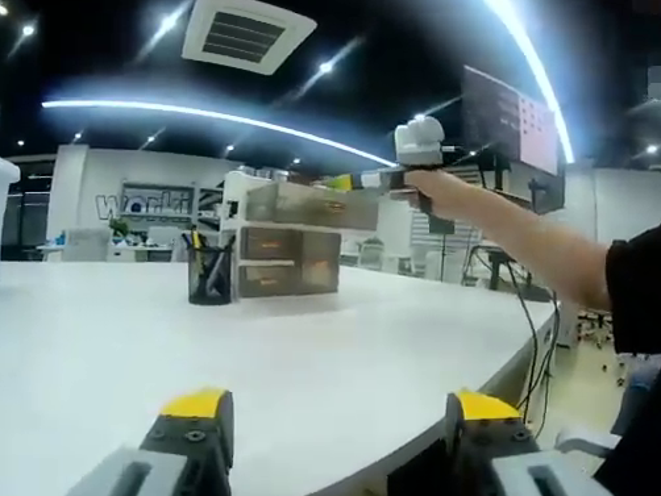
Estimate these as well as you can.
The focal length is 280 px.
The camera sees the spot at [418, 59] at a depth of 231.7 centimetres.
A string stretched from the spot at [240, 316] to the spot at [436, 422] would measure 32.4 centimetres.
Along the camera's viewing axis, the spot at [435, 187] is 37.3 centimetres out.
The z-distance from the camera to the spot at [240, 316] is 39.9 centimetres.
